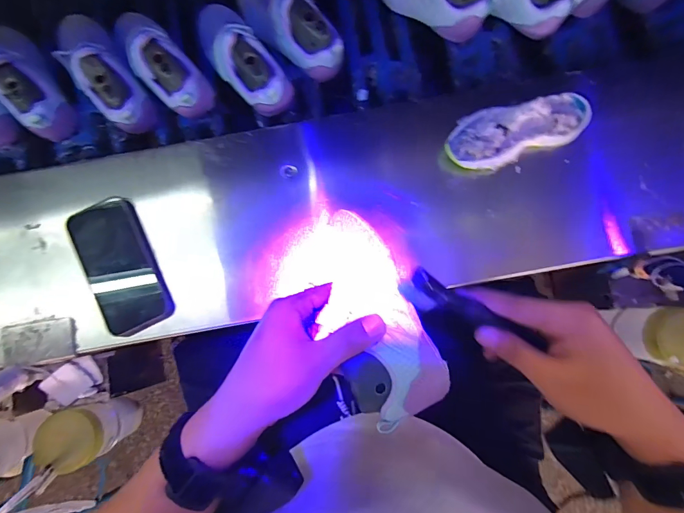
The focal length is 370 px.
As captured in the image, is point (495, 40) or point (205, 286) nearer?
point (495, 40)

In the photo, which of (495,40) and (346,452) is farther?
(495,40)

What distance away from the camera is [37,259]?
1.529 feet

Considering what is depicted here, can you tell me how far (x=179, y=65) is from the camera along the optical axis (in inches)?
18.23

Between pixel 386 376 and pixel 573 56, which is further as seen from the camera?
pixel 573 56

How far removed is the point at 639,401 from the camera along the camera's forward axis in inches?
10.01

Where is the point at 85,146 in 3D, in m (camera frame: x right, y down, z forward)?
(-0.366, -0.155, 0.527)

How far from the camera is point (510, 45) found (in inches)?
21.23

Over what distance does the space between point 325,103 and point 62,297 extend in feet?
1.414

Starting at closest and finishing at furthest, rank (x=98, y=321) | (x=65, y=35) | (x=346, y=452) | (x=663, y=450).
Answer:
(x=663, y=450), (x=346, y=452), (x=98, y=321), (x=65, y=35)

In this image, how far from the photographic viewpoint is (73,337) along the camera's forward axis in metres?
0.449

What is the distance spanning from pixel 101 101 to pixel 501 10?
54.4cm

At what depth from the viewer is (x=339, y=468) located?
1.227ft

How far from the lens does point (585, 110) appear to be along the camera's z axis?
453mm

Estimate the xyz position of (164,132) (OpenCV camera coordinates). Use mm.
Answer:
(-253, -176, 529)

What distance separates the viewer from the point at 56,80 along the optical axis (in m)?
0.518

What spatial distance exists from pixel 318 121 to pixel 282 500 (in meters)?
0.454

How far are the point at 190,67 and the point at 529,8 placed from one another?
0.450m

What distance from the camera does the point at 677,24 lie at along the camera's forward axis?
21.77 inches

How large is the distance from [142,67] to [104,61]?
0.045 meters

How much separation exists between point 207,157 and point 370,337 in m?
0.362

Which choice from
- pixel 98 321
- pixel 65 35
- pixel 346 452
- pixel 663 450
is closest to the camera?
pixel 663 450

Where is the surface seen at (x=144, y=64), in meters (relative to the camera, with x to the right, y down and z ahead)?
(-0.245, -0.237, 0.463)
